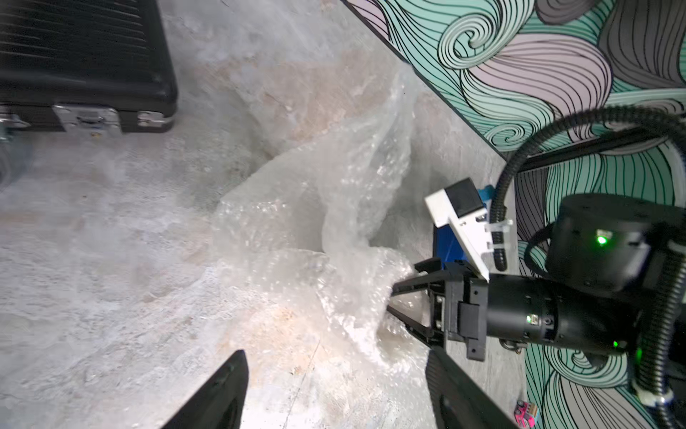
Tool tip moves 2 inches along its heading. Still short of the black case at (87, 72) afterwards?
Yep.

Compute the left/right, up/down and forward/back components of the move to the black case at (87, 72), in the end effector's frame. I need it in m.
Left by 0.151 meters; up by 0.097 meters; forward by 0.104 meters.

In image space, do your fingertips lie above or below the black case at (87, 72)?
Below.

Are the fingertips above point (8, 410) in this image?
Yep.

